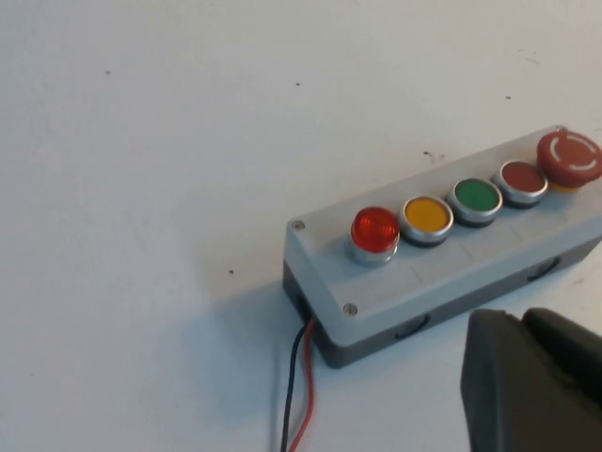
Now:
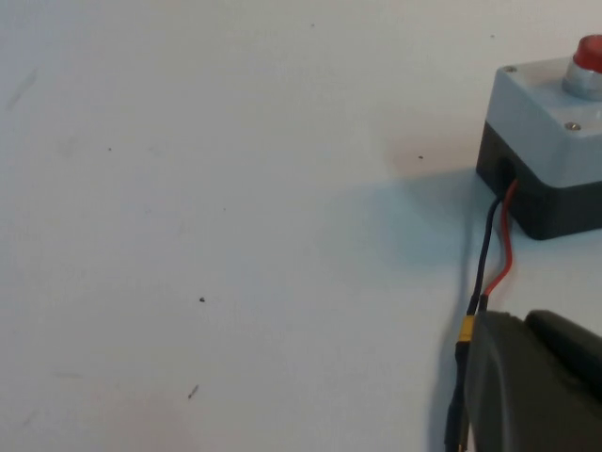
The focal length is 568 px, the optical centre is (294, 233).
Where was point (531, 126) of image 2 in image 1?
[319, 293]
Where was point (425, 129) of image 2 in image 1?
[234, 227]
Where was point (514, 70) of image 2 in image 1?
[302, 226]
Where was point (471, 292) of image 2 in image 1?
[279, 448]
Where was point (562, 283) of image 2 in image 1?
[355, 421]
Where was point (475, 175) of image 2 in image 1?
[281, 290]
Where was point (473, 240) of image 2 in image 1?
[280, 378]
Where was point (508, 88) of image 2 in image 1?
[296, 248]
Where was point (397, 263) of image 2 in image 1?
[212, 419]
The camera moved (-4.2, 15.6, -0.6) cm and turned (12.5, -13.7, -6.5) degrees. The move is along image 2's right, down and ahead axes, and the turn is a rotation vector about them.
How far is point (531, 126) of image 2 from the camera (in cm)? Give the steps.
Match in image 1: (319, 293)
Lens distortion: small
Corrected for the turn = (319, 293) rotated by (-12.5, 13.7, 6.5) degrees = (449, 440)
Disparity in y = 440 - 126 = 314 px
Pixels from centre = 440 - 233 = 207 px
Depth = (focal length × move down - pixels from centre × move ahead) / disparity = (568 × 15.6 - 207 × (-0.6)) / 314 = (8860.8 - (-124.2)) / 314 = 8985 / 314 = 28.6 cm
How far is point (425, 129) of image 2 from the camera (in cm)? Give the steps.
Match in image 1: (234, 227)
Lens distortion: small
Corrected for the turn = (234, 227) rotated by (-12.5, 13.7, 6.5) degrees = (365, 354)
Disparity in y = 354 - 129 = 225 px
Pixels from centre = 354 - 233 = 121 px
Depth = (focal length × move down - pixels from centre × move ahead) / disparity = (568 × 15.6 - 121 × (-0.6)) / 225 = (8860.8 - (-72.6)) / 225 = 8933.4 / 225 = 39.7 cm
